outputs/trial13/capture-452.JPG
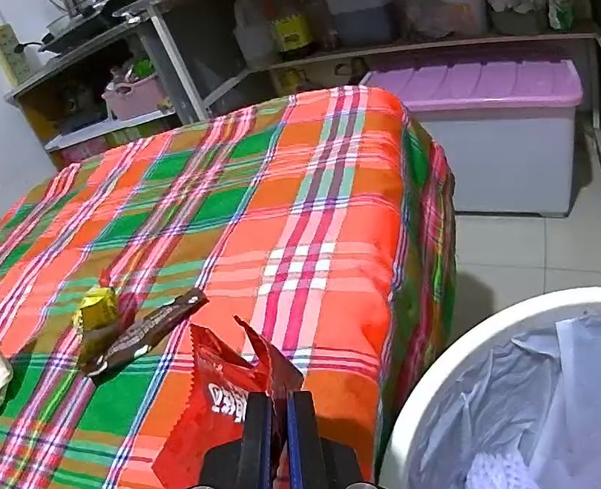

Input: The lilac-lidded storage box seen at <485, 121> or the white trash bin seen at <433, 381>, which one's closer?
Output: the white trash bin
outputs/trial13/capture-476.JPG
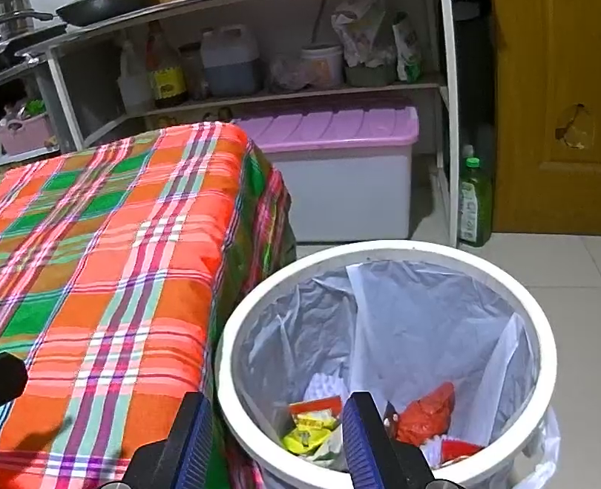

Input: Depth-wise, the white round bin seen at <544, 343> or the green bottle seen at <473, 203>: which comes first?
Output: the white round bin
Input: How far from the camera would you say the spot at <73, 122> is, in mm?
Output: approximately 1142 mm
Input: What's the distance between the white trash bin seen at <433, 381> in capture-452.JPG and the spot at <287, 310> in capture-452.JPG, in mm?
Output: approximately 91 mm
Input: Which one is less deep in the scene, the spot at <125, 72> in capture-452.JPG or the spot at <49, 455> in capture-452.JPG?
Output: the spot at <49, 455> in capture-452.JPG
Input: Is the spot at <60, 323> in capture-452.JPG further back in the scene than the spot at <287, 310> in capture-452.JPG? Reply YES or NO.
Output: YES
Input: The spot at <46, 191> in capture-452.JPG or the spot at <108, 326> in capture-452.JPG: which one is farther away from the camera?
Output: the spot at <46, 191> in capture-452.JPG
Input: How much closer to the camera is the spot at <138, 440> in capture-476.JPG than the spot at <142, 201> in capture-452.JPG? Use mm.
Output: 242 mm
